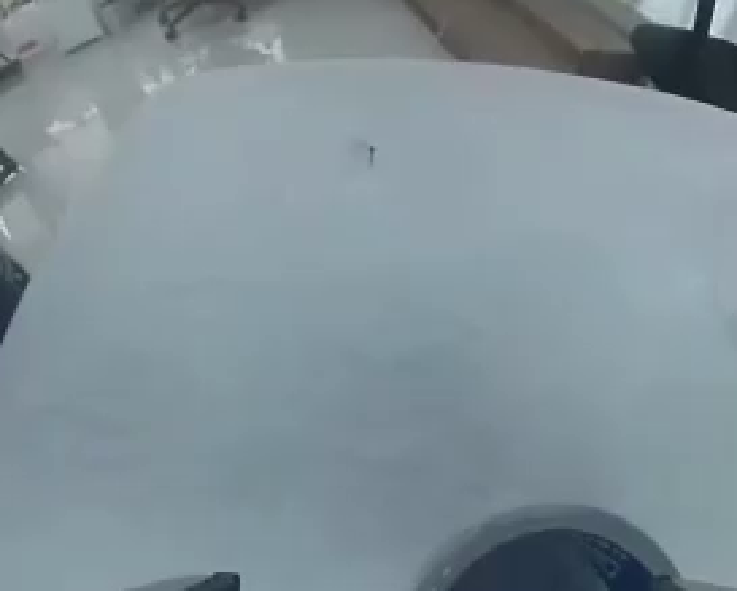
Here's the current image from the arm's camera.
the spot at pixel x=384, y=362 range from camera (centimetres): 18.6
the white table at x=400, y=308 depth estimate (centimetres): 20.1
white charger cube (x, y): not in the image
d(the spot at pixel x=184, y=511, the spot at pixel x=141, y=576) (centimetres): 3.6
